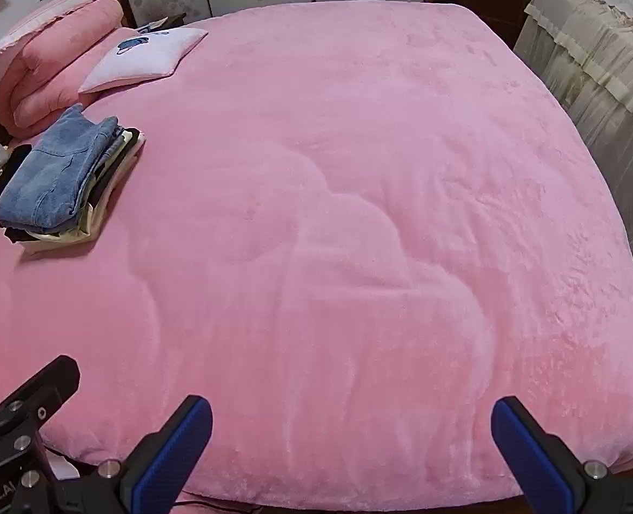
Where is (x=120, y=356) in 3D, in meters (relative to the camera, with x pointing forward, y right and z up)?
(0.391, -0.278, -0.127)

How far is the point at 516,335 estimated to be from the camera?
340 millimetres

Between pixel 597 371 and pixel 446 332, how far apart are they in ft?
0.727

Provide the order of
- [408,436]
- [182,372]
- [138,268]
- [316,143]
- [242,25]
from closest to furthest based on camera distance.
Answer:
[408,436] < [182,372] < [138,268] < [316,143] < [242,25]

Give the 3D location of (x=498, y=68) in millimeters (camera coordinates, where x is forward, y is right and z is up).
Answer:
(686, 458, 523)

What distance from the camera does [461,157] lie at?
1.648 ft

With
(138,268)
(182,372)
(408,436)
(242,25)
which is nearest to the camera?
(408,436)

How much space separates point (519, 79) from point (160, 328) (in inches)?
36.92

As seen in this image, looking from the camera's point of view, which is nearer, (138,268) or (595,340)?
(595,340)

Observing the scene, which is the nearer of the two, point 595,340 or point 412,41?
point 595,340

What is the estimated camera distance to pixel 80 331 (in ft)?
1.376

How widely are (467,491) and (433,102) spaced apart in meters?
0.671

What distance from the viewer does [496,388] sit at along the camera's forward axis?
312mm

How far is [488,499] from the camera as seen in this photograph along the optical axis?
0.279m

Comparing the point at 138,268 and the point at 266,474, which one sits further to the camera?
the point at 138,268

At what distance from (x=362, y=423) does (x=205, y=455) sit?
0.187 meters

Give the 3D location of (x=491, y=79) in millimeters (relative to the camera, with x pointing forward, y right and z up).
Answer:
(650, 407, 453)

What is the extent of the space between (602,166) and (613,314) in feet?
3.064

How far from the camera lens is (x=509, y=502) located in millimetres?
582

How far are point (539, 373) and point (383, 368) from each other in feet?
0.634

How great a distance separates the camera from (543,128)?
1.747 ft

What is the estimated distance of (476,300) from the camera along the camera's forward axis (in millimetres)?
372

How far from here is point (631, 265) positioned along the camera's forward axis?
37.2 cm
